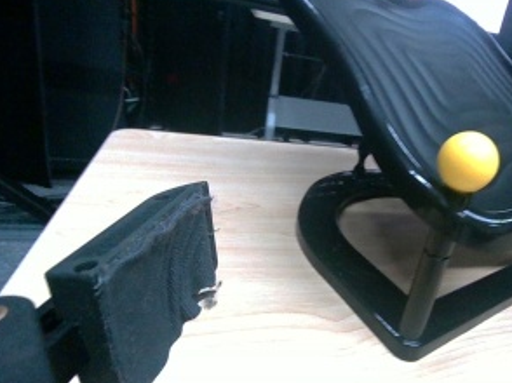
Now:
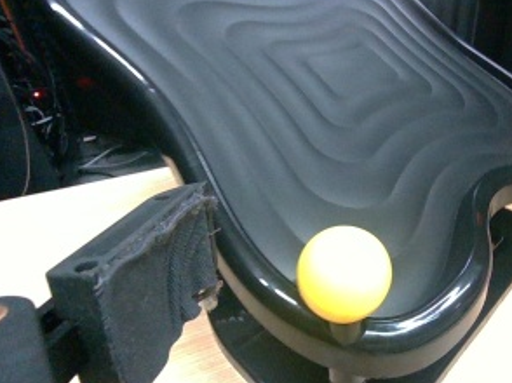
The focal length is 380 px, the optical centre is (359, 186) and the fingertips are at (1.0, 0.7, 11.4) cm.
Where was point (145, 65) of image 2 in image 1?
[338, 29]
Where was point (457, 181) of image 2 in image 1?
out of view
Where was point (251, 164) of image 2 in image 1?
[394, 106]
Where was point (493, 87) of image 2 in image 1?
out of view
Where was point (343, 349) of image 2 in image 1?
[447, 218]
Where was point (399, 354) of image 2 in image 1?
[477, 240]
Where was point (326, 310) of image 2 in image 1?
[450, 179]
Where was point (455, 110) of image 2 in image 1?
out of view
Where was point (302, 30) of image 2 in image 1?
[426, 47]
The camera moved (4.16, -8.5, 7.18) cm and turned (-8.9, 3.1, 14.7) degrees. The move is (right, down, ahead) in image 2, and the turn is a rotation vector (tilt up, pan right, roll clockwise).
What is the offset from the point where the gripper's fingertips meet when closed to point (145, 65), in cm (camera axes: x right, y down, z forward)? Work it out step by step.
Match in image 1: (338, 29)
Lens distortion: small
Without the rotation = (338, 29) rotated by (8.9, -3.1, -14.7) degrees = (264, -32)
Disparity in x = 264 - 145 = 119 px
Pixels from centre = 264 - 359 = -95 px
Depth = (focal length × move right - pixels from centre × move ahead) / disparity = (380 × 4.16 - (-95) × 7.18) / 119 = (1580.8 - (-682.1)) / 119 = 2262.9 / 119 = 19.0 cm
Right of the camera ≈ -10.8 cm
Down from the camera ≈ -6.2 cm
From the fingertips = (right, down, depth) - fingertips = (-10.8, -6.2, 19.0) - (1.0, 0.7, 11.4) = (-11.8, -6.9, 7.6) cm
Between the fingers? no
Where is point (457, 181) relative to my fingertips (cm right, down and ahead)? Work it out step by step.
Match in image 1: out of view, so can't triangulate
Estimated depth ≈ 21.8 cm
Right of the camera = (x - centre x) × depth / focal length = (457 - 359) × 21.8 / 380 = 5.6 cm
Down from the camera = (y - centre y) × depth / focal length = (181 - 186) × 21.8 / 380 = -0.3 cm
From the fingertips = (right, down, depth) - fingertips = (5.6, -0.3, 21.8) - (1.0, 0.7, 11.4) = (4.6, -1.0, 10.4) cm
Between the fingers? no
